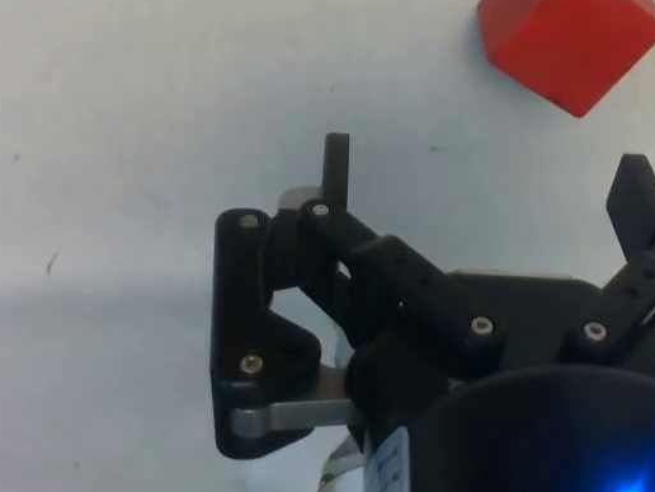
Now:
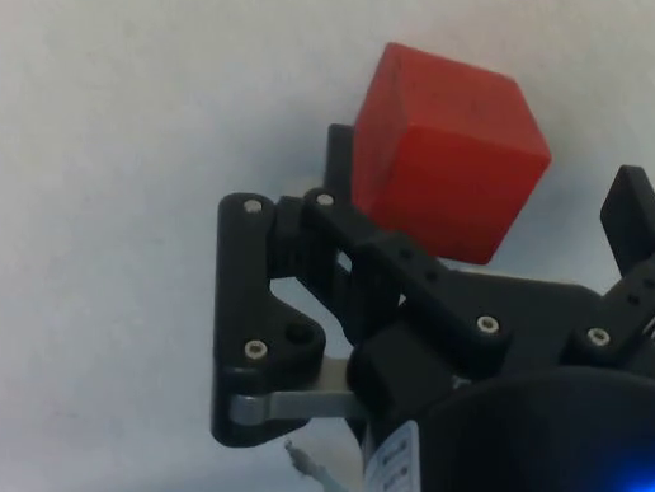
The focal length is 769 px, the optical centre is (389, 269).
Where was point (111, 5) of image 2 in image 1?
out of view
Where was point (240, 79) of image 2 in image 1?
out of view
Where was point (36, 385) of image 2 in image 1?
[136, 156]
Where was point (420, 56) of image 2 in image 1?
out of view
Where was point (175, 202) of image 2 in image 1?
[325, 9]
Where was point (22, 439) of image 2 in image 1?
[101, 208]
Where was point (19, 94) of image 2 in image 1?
out of view
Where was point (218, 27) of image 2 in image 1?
out of view
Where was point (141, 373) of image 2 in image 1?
[230, 171]
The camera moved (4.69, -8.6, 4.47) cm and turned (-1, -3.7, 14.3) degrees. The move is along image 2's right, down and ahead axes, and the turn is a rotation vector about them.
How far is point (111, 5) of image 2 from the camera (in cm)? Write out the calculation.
Same point in image 1: out of view, so can't triangulate
Depth ~ 24.0 cm
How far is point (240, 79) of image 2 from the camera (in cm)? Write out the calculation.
Same point in image 1: out of view, so can't triangulate
Depth ~ 26.3 cm
